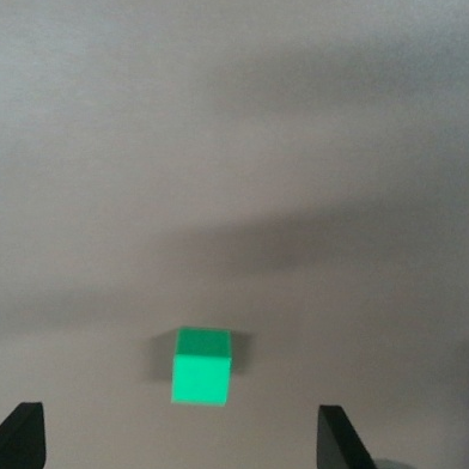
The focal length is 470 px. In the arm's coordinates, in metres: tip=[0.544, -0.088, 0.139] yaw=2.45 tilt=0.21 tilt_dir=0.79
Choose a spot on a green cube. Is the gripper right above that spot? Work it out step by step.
Green cube: at (202, 349)
Where the gripper would land: (197, 298)
Error right in the picture ≈ 0.003 m
Error up in the picture ≈ -0.026 m
Picture right, in the arm's axes = (cos(yaw), sin(yaw)) = (cos(2.45), sin(2.45)) = (-0.770, 0.638)
Picture up, in the arm's axes = (-sin(yaw), cos(yaw)) = (-0.638, -0.770)
Move = error right × picture right + error up × picture up = 0.003 × (-0.770, 0.638) + (-0.026) × (-0.638, -0.770) = (0.014, 0.022) m
Target = tip + move = (0.544, -0.088) + (0.014, 0.022) = (0.558, -0.066) m
Distance to move = √(0.014² + 0.022²) = 0.026 m
Lined up (within 0.02 m)? 0.026 ≥ 0.02, so no
